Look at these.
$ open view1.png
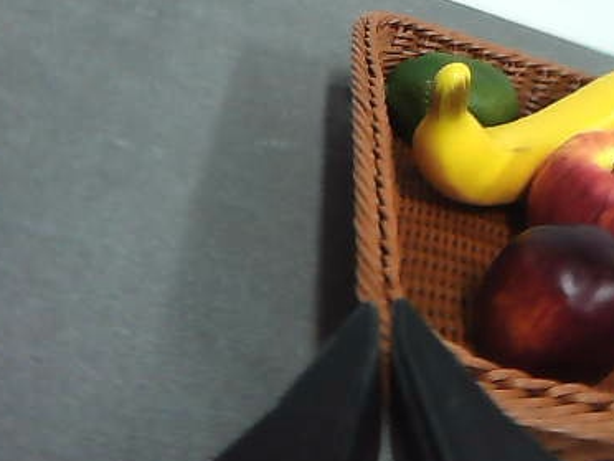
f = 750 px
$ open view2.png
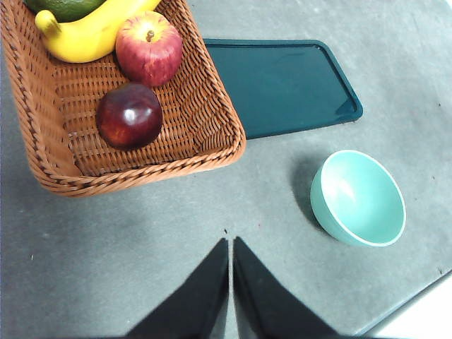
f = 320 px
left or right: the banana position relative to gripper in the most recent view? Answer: Left
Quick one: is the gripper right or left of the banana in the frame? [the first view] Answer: Left
